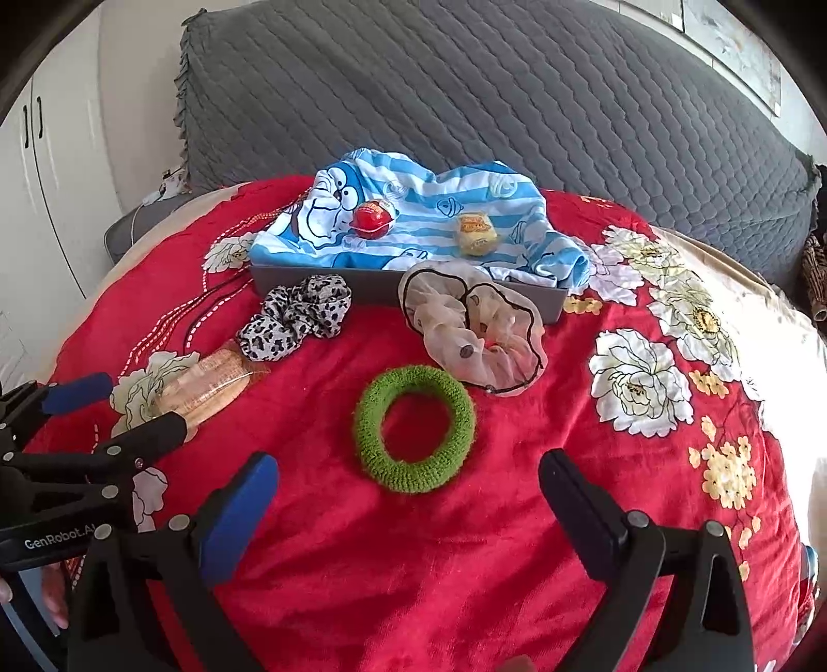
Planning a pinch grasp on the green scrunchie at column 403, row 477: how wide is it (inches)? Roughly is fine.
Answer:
3in.
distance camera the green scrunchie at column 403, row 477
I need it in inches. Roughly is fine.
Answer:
6in.
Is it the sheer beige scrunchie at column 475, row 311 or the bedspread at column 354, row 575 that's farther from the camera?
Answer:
The sheer beige scrunchie.
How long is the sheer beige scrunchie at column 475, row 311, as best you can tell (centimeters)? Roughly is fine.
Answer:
11cm.
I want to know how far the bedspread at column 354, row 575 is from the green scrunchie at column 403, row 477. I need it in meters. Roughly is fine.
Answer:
0.06m.
